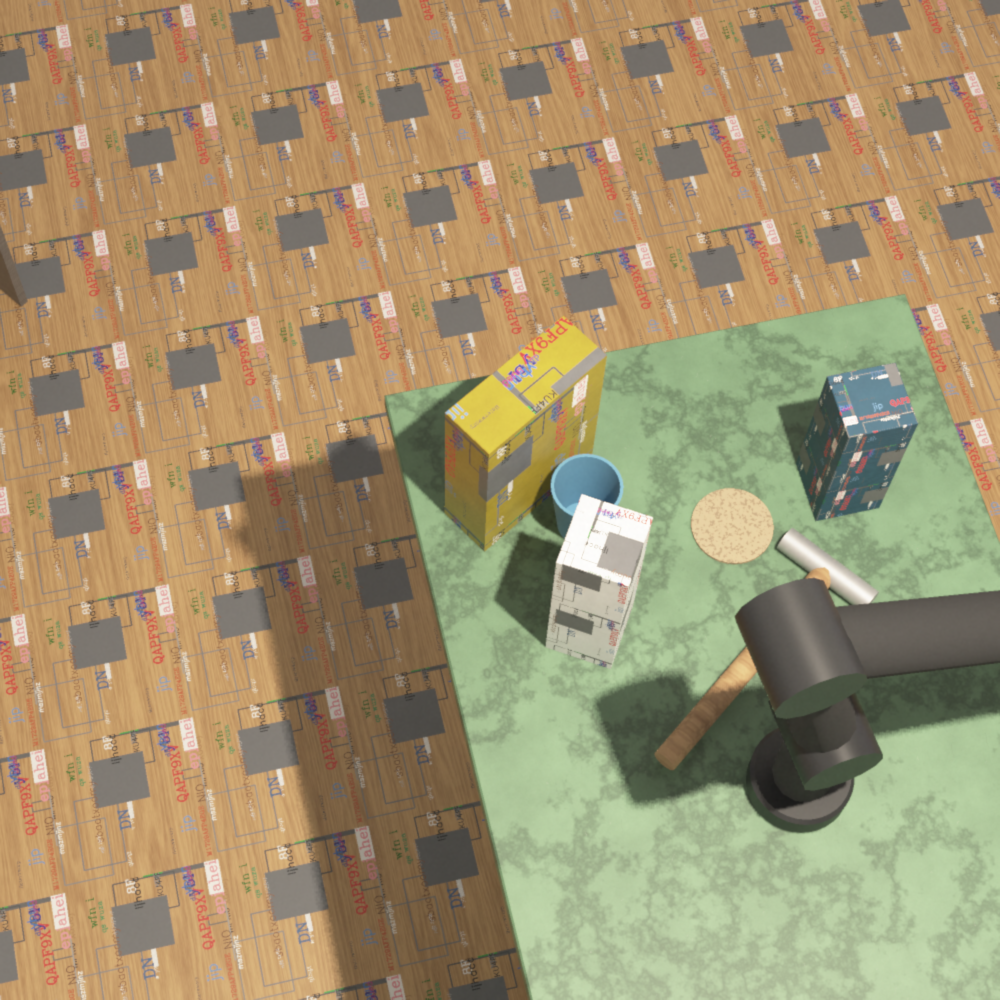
the point at (x=125, y=984) depth value: 2.64 m
spatial distance the box seen at (x=855, y=441) to the point at (x=697, y=226): 1.33 m
the coaster seen at (x=732, y=526) range from camera: 2.07 m
the box seen at (x=855, y=441) z-depth: 1.92 m
